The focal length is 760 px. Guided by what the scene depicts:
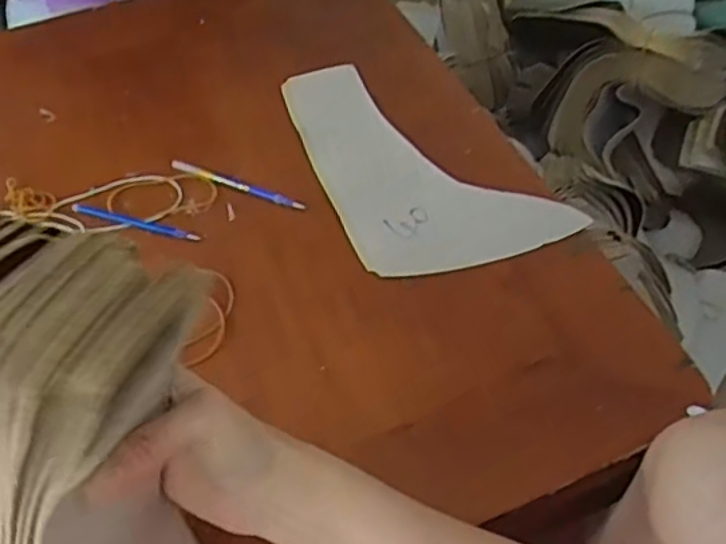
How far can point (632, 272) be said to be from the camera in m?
0.837

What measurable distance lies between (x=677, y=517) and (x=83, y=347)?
303 millimetres

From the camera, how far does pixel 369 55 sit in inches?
28.20

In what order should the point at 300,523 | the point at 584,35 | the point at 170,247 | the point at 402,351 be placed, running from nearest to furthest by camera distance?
the point at 300,523, the point at 402,351, the point at 170,247, the point at 584,35

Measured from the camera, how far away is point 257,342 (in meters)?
0.530

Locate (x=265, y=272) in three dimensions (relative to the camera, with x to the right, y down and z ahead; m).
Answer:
(-0.072, 0.000, 0.564)

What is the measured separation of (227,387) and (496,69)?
2.521 ft

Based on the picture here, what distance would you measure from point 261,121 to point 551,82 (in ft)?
1.704

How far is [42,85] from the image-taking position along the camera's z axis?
0.704m

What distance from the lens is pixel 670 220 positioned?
3.405ft

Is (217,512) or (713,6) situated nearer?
(217,512)

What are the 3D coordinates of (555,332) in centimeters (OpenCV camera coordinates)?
(12.8, 4.1, 50.7)

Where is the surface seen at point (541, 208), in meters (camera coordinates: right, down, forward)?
(0.134, -0.048, 0.570)

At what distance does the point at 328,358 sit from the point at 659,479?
0.220m

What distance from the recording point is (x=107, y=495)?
11.47 inches

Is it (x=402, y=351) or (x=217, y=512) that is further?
(x=402, y=351)

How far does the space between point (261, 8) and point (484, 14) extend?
1.579ft

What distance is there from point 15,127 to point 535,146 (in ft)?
2.166

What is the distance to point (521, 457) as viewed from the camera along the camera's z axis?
471mm

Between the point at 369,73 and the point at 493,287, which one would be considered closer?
the point at 493,287

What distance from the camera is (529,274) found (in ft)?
1.806

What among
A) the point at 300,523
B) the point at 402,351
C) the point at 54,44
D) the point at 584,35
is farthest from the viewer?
the point at 584,35

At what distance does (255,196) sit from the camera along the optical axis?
606 millimetres
